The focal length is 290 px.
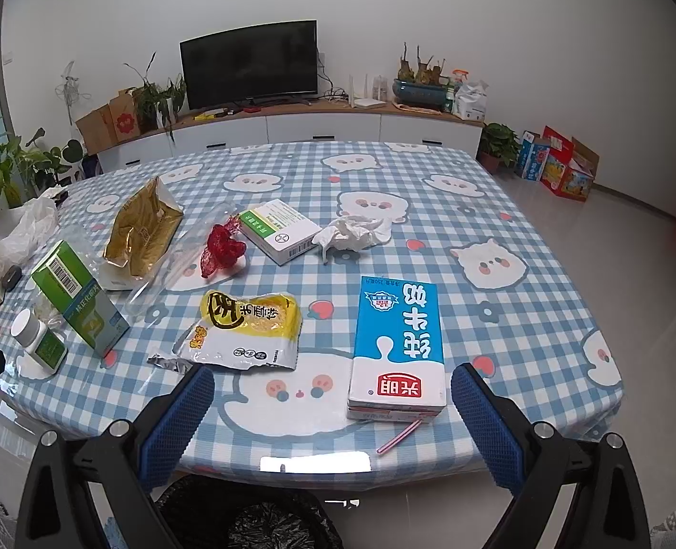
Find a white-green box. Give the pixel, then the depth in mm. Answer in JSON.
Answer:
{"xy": [280, 229], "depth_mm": 323}

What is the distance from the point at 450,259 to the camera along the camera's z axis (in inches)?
12.91

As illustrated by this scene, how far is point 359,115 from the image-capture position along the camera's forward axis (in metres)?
1.31

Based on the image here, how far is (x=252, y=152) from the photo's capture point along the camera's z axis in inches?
22.24

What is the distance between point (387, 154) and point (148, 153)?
1.49 m

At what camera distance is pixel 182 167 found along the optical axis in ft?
1.75

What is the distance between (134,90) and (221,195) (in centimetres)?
142.8

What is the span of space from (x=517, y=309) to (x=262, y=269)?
281 millimetres

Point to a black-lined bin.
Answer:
(276, 533)

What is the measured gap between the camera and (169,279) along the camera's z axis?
0.30m

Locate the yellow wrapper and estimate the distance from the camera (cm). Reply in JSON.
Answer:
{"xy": [246, 331], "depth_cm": 24.3}

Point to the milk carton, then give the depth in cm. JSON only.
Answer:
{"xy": [398, 342], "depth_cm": 20.1}

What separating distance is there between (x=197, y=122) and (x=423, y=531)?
5.961 ft

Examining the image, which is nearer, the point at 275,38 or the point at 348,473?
the point at 348,473

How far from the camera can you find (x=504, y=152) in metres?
1.45

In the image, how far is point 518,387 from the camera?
0.21 m

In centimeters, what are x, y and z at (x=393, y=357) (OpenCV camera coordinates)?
(3.8, 5.6, 19.2)

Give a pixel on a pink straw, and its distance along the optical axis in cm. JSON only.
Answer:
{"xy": [400, 436], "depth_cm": 18.1}

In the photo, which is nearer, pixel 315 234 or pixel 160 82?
pixel 315 234

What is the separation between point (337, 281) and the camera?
0.30 metres

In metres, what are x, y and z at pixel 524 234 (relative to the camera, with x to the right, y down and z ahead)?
(0.277, -0.063, 0.374)

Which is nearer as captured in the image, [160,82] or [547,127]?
[160,82]
